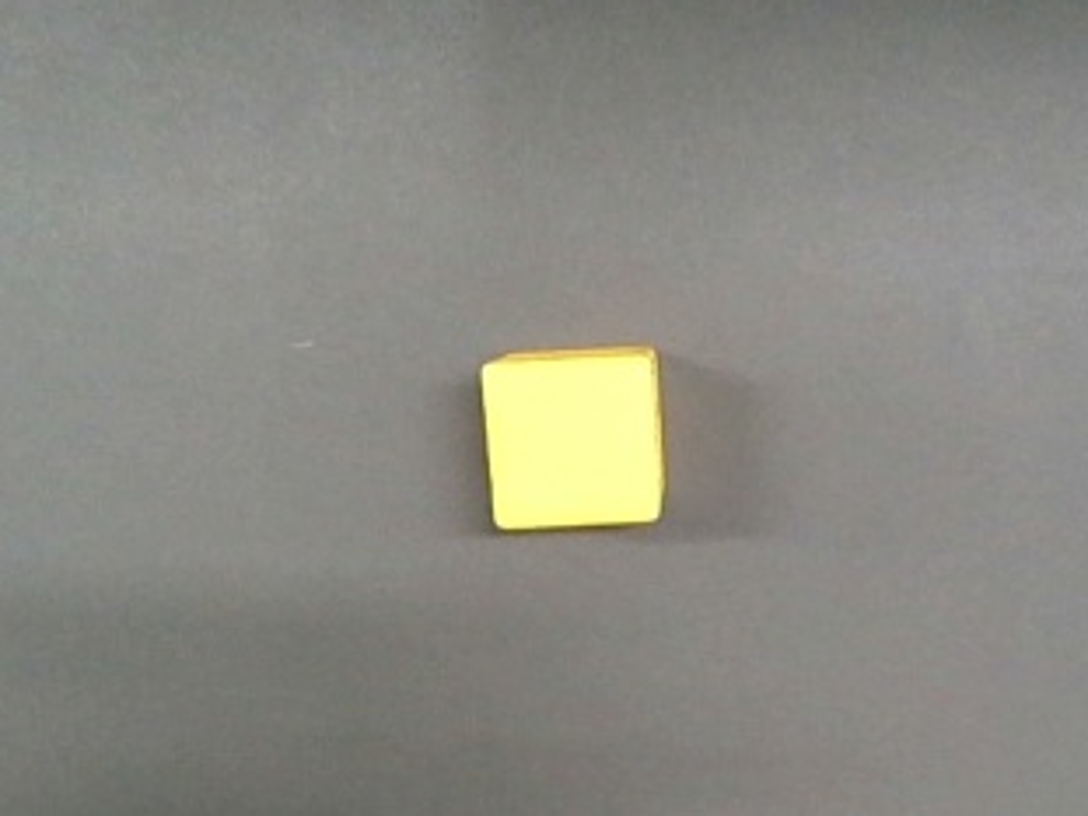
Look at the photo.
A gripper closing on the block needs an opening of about 5 cm.
